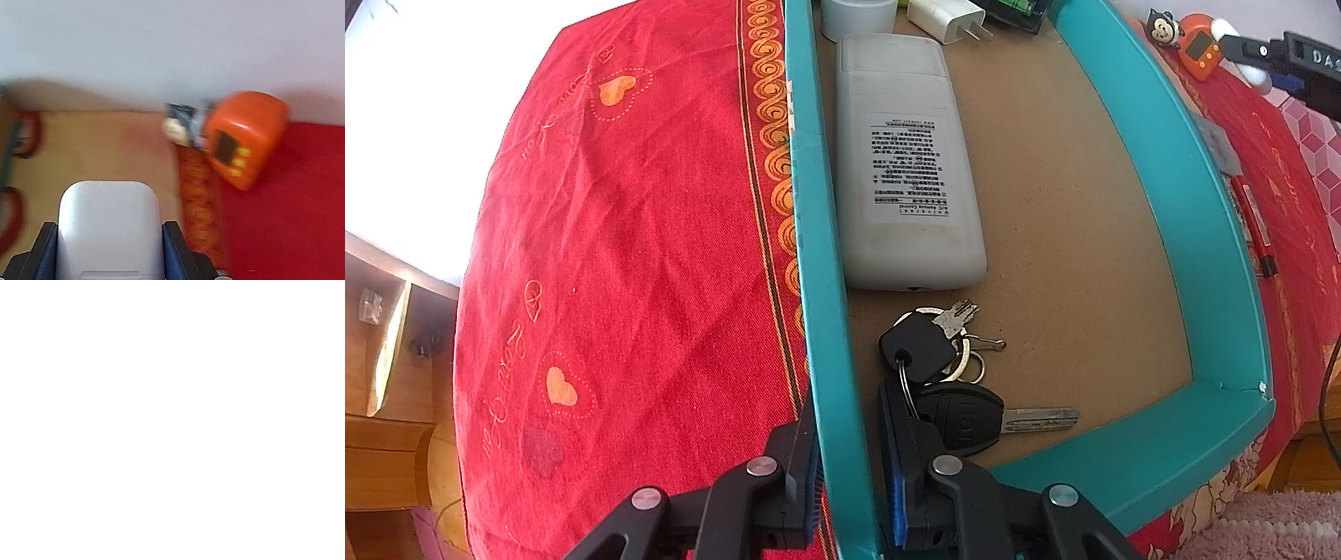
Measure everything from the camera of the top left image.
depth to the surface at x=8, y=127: 22.0cm
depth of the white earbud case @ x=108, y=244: 9.7cm
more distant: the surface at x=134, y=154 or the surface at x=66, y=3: the surface at x=134, y=154
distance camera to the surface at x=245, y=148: 19.0cm
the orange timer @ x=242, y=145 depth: 19.0cm
